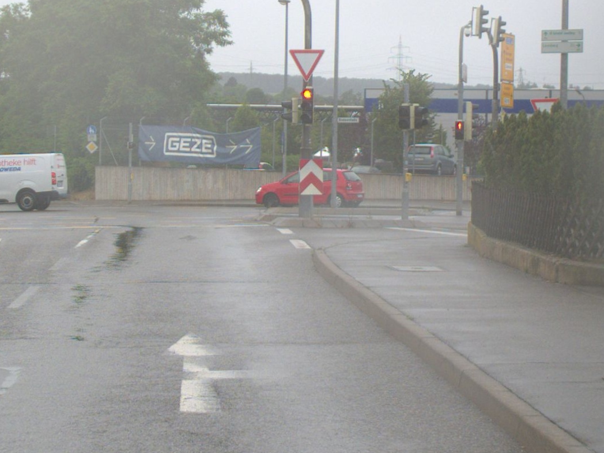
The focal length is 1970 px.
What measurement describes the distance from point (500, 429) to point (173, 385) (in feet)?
8.84

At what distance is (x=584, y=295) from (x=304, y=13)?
23789 mm

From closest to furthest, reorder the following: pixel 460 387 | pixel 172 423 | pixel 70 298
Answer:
pixel 172 423
pixel 460 387
pixel 70 298

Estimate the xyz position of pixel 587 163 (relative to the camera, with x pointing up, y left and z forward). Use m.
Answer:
(0.64, -2.95, 20.53)

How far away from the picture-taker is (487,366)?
12692 millimetres

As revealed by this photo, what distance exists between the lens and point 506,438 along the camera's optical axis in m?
10.5

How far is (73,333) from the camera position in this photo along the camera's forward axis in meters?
16.2

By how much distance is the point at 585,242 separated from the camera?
19.5 metres

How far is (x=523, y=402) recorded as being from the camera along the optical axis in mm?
11179

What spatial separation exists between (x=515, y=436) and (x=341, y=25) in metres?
31.8

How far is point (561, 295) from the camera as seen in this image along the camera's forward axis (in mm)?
18669

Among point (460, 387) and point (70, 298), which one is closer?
point (460, 387)

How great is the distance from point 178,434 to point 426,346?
4323mm

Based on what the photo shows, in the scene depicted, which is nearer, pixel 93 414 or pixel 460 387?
pixel 93 414

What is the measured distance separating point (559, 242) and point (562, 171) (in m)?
1.42

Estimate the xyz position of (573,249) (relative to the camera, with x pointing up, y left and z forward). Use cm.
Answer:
(-23, -270, 1983)

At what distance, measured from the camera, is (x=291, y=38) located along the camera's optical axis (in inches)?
1642

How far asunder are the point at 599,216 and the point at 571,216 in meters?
0.51

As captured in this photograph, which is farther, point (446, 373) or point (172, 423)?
point (446, 373)

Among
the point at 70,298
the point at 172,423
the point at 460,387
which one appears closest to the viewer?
the point at 172,423

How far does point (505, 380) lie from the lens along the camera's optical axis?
12.0 meters

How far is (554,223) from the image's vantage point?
827 inches

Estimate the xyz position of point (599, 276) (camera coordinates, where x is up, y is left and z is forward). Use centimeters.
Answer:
(-48, -285, 1914)
